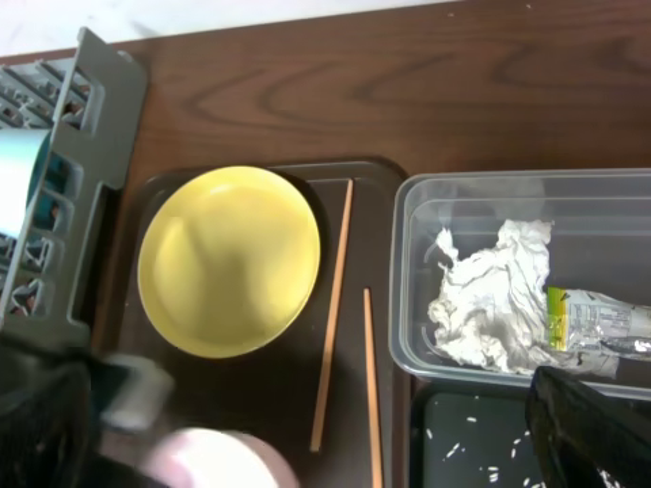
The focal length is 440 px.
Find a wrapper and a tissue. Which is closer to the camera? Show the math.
Wrapper: pixel (634, 326), depth ≈ 30.0 cm
Tissue: pixel (487, 294), depth ≈ 33.8 cm
Compare the depths: 30.0 < 33.8
Answer: wrapper
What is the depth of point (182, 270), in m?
0.443
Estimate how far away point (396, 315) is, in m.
0.273
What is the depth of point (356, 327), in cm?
37.9
